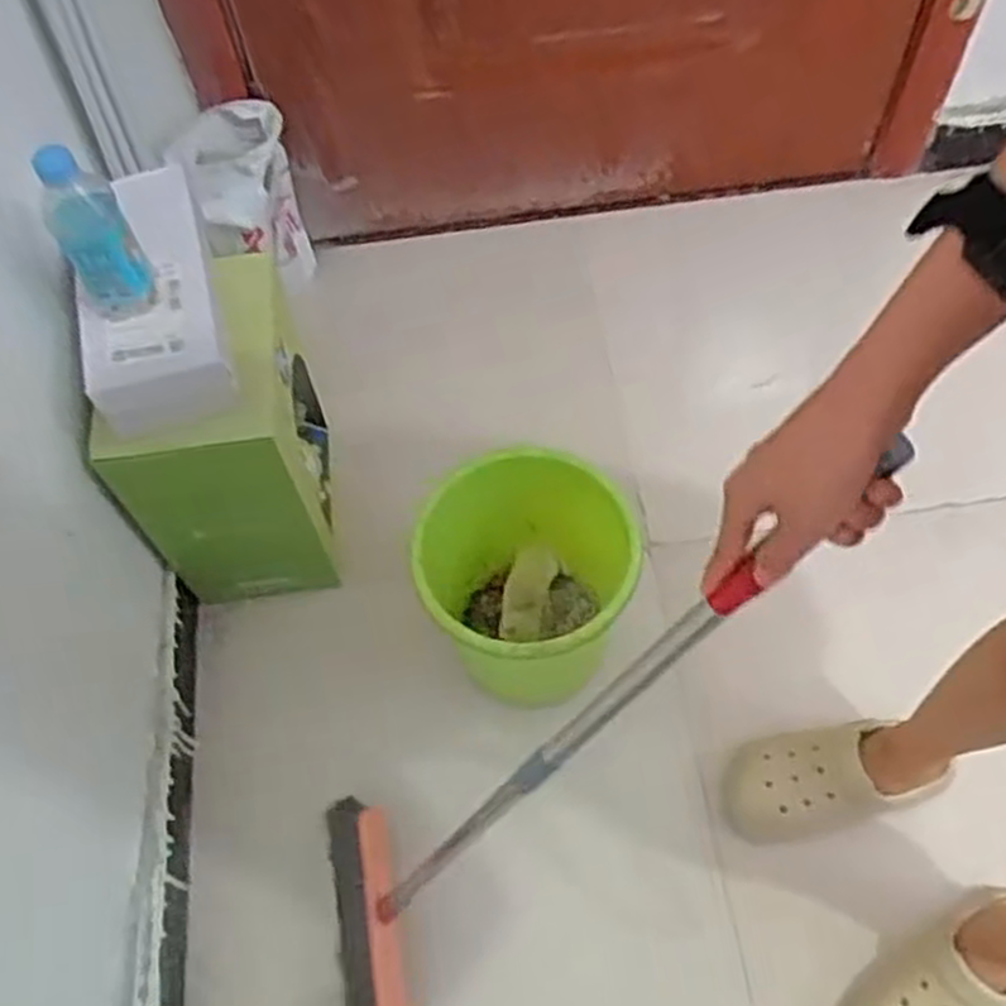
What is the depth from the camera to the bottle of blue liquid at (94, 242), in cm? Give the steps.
Edge pixels: (47, 144), (134, 314)
True size across the line of sight ~ 16.8 cm
Size in the image = sqrt((134 - 47)**2 + (314 - 144)**2) = 191 px
Focal length ~ 990 px
Depth = focal length * true size / size in the image = 990 * 16.8 / 191 = 87.1 cm
